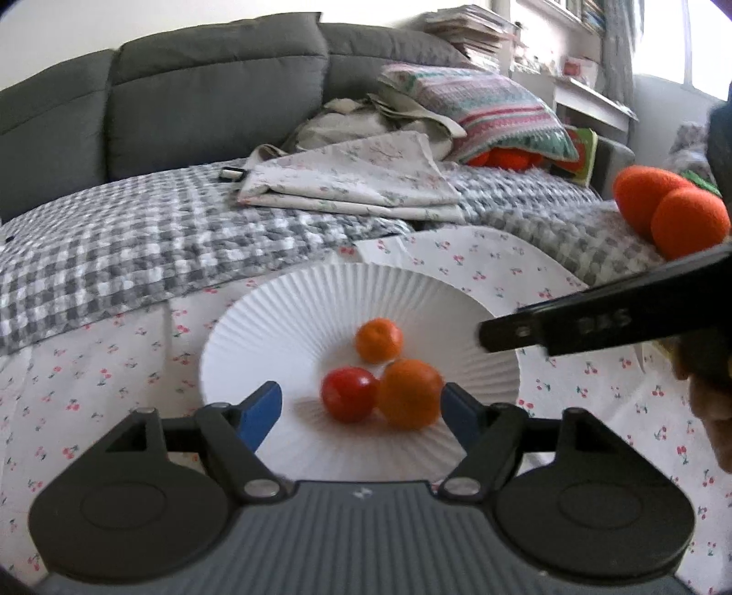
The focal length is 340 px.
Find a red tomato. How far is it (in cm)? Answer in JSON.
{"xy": [349, 401], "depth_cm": 20.1}
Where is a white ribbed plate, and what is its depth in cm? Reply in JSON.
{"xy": [274, 330], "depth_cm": 25.7}
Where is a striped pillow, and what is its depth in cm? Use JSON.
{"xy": [481, 109], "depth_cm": 55.3}
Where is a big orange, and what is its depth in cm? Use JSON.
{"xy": [409, 393], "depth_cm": 18.7}
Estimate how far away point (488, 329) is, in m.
0.17
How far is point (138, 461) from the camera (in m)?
0.06
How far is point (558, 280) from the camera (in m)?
0.33
